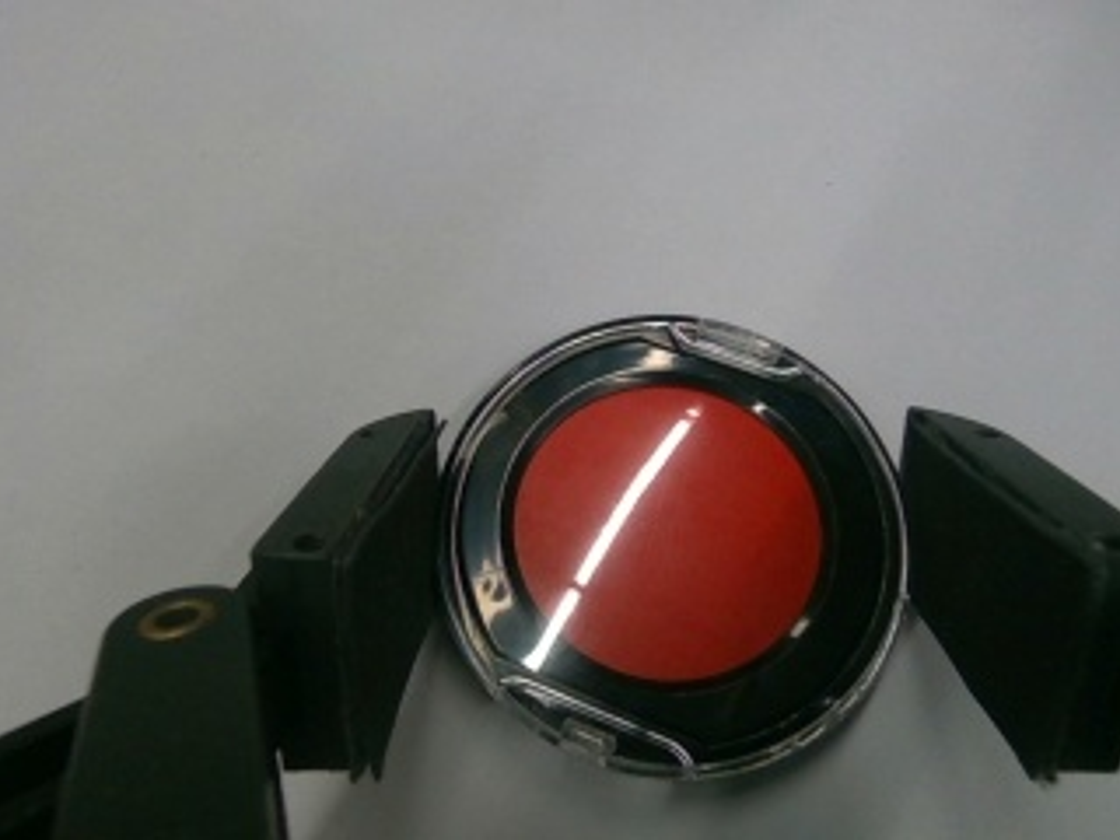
> how wide would u say the round red-and-black disc is
I need it in millimetres. Just the number.
51
> Work out how far the round red-and-black disc is from the camera's viewpoint. I need it in millimetres. Just the number.
84
